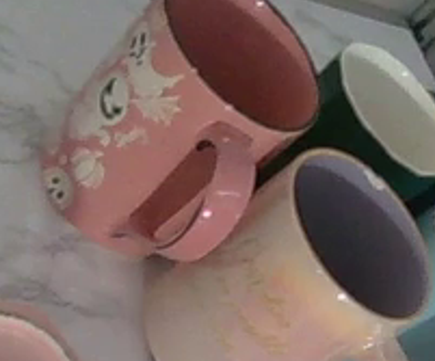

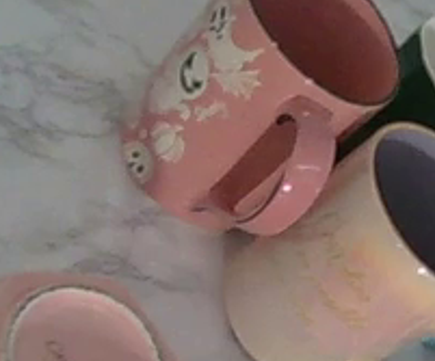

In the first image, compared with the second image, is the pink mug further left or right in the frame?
left

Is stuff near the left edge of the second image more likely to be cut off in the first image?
yes

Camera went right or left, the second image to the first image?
right

